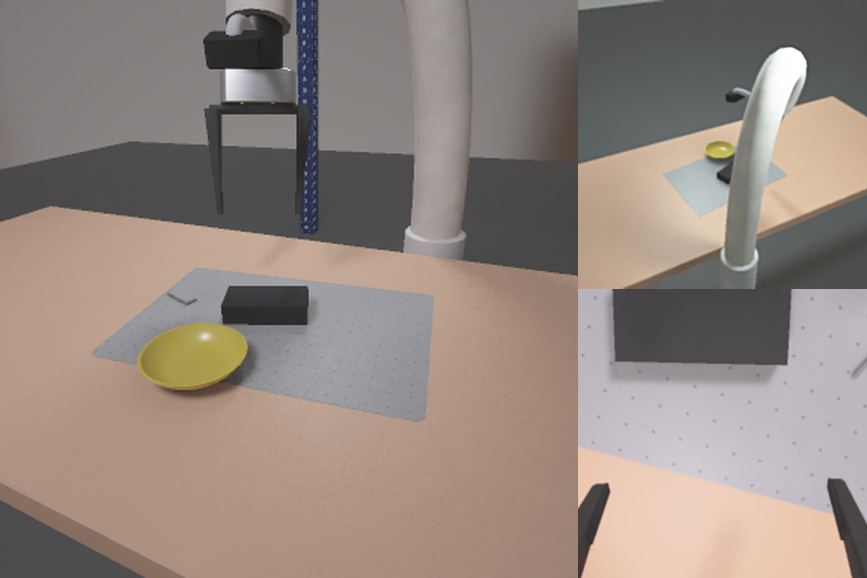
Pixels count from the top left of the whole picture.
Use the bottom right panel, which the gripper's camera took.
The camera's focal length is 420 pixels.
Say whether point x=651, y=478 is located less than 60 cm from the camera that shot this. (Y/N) Y
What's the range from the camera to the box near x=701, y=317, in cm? 22.1 cm
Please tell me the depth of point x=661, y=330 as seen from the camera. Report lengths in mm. 223 mm
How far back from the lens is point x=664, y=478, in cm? 27.5 cm
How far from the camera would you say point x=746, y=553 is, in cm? 29.1 cm
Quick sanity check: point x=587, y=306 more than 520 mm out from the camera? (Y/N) N
